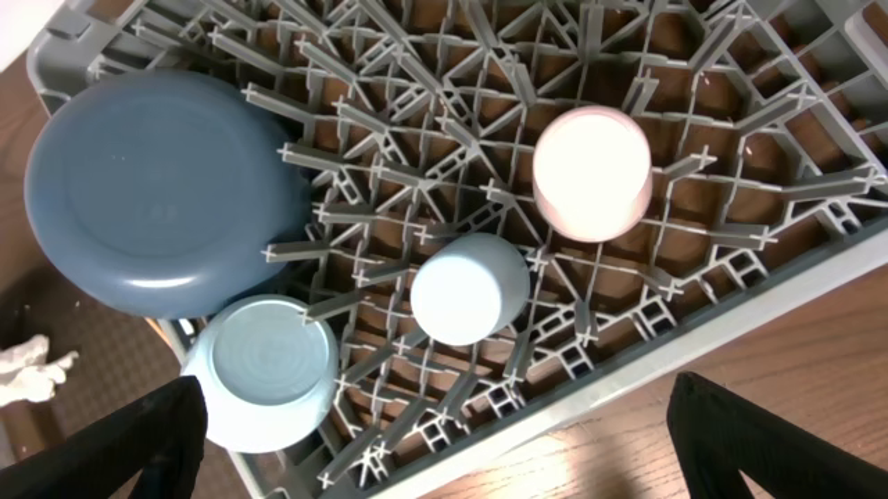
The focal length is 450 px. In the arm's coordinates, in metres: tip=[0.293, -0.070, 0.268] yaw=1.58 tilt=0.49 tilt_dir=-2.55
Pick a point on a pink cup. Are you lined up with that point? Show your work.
Pink cup: at (593, 179)
Spot straight below the gripper: (536, 284)
Gap right in the image ~ 0.036 m
Gap up in the image ~ 0.067 m
Image right, in the arm's axes = (cos(yaw), sin(yaw)) = (cos(1.58), sin(1.58)) = (-0.009, 1.000)
Image up, in the arm's axes = (-sin(yaw), cos(yaw)) = (-1.000, -0.009)
Move = gap right * image right + gap up * image up = 0.036 * (-0.009, 1.000) + 0.067 * (-1.000, -0.009) = (-0.067, 0.035) m
Goal = tip + move = (0.293, -0.070) + (-0.067, 0.035) = (0.226, -0.035) m
Distance to move = sqrt((-0.067)**2 + 0.035**2) = 0.076 m
Lined up (within 0.02 m)? 0.076 >= 0.02, so no
